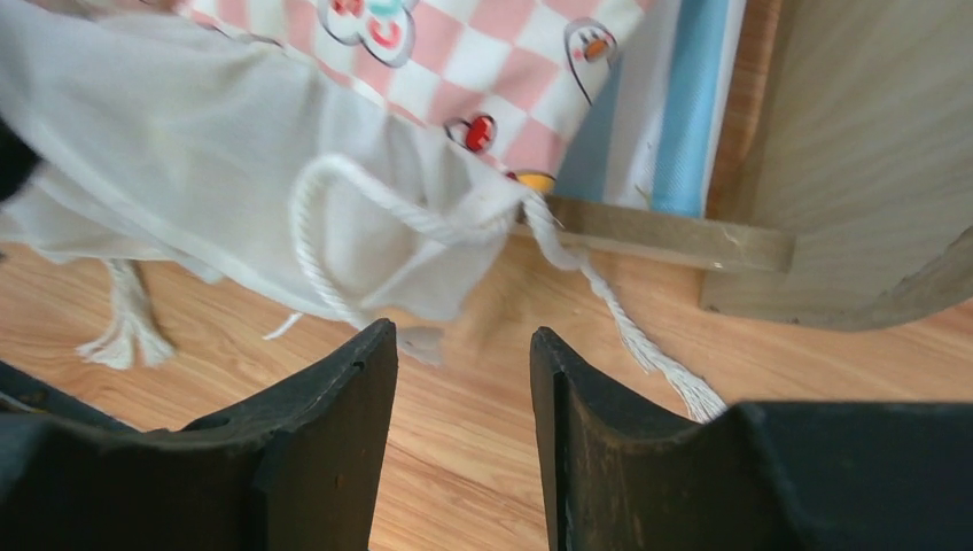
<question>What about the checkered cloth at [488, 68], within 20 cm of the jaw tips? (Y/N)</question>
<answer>Y.</answer>
